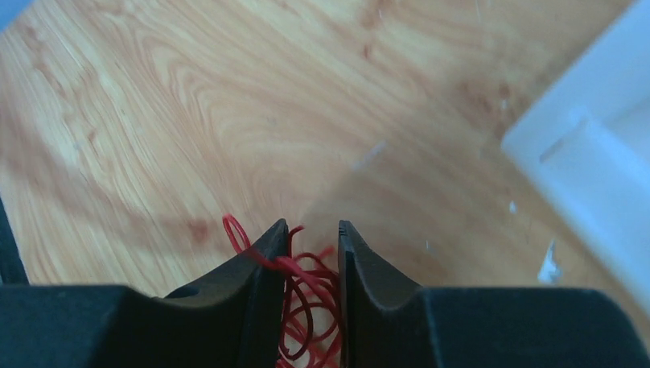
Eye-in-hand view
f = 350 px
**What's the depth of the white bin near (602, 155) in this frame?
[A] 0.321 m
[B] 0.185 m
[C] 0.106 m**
C

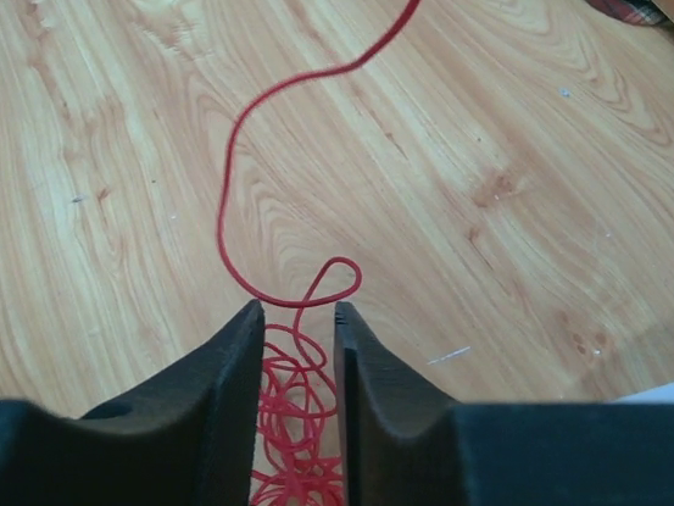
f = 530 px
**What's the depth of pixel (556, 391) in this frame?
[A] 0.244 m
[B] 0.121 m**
A

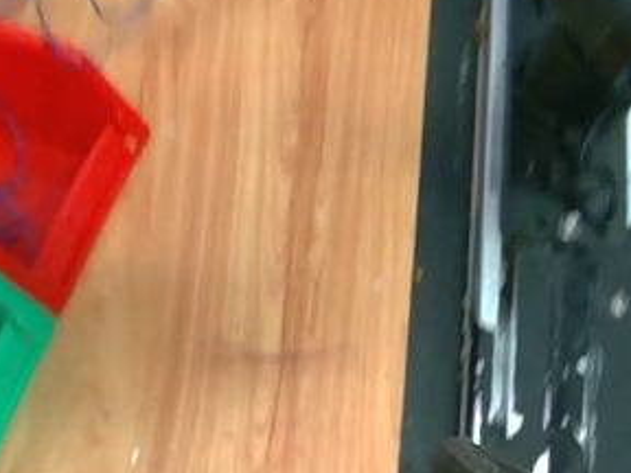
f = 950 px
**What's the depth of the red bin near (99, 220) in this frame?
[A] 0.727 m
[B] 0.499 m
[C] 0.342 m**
B

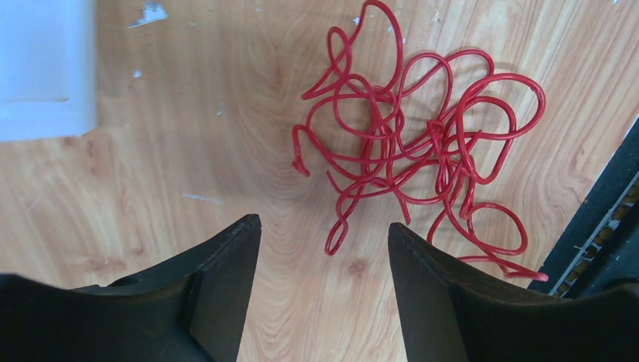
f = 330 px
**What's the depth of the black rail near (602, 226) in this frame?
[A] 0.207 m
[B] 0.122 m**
A

